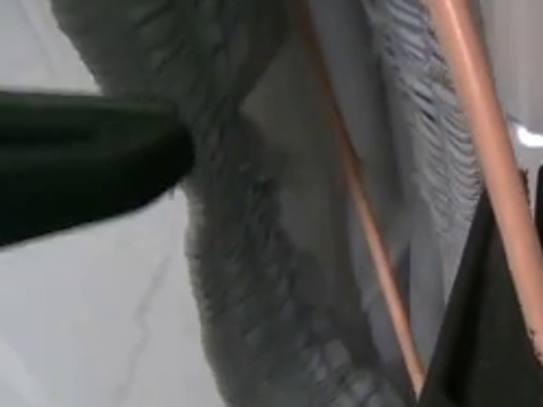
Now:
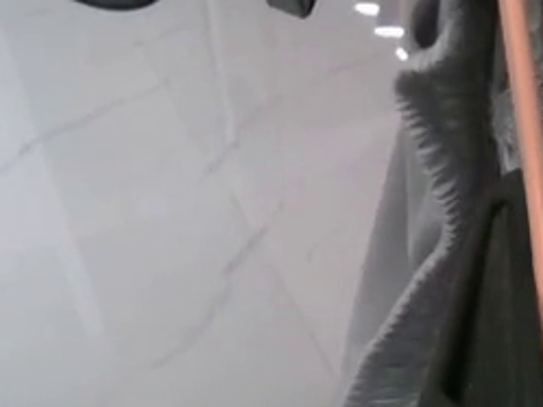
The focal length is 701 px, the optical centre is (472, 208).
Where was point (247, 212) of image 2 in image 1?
[141, 248]
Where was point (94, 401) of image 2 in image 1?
out of view
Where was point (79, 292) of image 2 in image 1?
out of view
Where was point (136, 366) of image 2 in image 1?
out of view
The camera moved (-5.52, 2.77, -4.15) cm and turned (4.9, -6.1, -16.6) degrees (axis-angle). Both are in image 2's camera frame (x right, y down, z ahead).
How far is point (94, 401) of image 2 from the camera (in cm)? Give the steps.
In image 1: out of view, so can't triangulate
Depth by eye ≈ 128.4 cm
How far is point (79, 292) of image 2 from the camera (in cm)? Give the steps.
In image 1: out of view, so can't triangulate
Depth by eye ≈ 147.7 cm
